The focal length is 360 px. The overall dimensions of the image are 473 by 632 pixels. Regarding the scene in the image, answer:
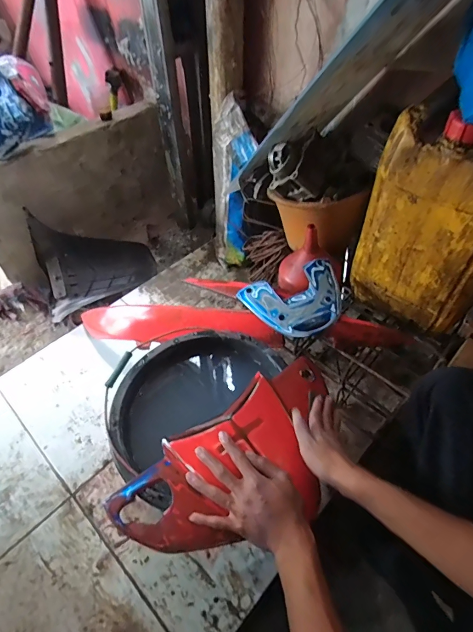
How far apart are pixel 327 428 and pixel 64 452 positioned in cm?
59.2

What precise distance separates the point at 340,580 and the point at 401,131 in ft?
2.464

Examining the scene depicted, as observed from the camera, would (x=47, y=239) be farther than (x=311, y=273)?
Yes

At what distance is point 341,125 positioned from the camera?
2.800 feet

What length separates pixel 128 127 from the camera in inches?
44.71

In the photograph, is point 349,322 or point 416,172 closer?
point 416,172

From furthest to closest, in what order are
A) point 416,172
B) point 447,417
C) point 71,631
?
point 71,631 → point 416,172 → point 447,417

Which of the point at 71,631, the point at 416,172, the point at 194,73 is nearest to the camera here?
the point at 416,172

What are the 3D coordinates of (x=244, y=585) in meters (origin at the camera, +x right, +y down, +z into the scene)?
(0.015, 0.482, 0.653)

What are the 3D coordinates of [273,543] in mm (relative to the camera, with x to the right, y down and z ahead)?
(46, 286, 457)

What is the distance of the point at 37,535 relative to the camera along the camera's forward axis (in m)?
0.707

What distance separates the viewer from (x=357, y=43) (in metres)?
0.575

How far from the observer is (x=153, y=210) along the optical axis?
1.364 meters

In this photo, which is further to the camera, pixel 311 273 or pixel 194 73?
pixel 194 73

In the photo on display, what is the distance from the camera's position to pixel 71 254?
112.3 cm

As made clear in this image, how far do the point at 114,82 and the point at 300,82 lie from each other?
2.401 ft

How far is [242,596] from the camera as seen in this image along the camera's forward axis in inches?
25.28

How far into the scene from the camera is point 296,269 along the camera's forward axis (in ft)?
2.562

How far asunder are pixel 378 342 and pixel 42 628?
0.769 meters

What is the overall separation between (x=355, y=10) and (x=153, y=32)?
0.477 meters

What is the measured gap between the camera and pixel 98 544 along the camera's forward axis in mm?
696

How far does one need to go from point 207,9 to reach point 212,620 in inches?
47.76

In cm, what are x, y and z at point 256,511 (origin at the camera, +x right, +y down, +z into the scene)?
(2.6, 25.0, 46.7)
